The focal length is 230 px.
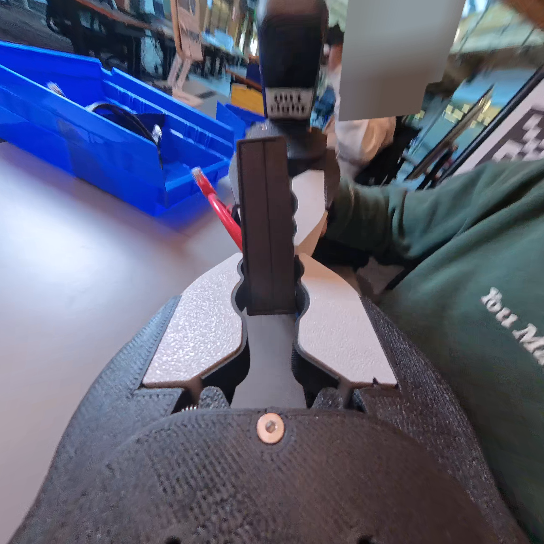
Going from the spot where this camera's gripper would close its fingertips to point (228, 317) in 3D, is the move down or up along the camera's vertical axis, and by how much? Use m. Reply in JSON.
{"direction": "down", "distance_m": 0.026}

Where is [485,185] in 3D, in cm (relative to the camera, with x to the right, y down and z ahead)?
(29.5, -12.0, 31.6)

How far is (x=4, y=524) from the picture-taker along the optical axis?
0.12 m

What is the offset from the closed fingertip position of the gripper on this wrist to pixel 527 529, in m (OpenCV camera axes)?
(0.186, 0.196, 0.021)

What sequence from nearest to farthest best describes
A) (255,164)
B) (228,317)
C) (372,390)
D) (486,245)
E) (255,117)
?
(372,390) → (228,317) → (255,164) → (486,245) → (255,117)

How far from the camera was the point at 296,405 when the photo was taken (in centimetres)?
21.1

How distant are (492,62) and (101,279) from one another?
7.66 metres

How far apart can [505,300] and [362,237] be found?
8.67 inches

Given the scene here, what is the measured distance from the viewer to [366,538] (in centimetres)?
3.7

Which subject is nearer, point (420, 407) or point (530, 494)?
point (420, 407)

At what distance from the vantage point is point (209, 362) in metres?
0.07

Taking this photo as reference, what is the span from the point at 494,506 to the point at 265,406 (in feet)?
0.59

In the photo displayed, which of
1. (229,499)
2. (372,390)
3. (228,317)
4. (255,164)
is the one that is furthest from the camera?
(255,164)

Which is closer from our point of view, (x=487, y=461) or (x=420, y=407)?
(x=420, y=407)

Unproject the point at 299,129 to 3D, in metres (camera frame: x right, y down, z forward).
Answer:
(0.026, -0.131, 0.210)

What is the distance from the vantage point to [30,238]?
23.3 centimetres

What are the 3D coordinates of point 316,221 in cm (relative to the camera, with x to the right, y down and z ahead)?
(3.3, -3.7, 16.9)

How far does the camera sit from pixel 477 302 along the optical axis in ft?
0.81

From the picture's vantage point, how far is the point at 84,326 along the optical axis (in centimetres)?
19.4

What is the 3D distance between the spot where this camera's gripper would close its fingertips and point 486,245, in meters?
0.29

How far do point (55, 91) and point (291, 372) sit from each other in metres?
0.41

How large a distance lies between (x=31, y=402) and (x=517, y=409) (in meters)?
0.37

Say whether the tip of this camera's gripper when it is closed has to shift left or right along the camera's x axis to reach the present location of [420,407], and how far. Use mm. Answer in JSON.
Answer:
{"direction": "right", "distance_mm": 38}

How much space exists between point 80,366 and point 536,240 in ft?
1.43

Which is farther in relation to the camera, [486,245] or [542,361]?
[486,245]

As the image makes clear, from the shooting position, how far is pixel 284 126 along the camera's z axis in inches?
8.33

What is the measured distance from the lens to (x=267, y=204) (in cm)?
11.0
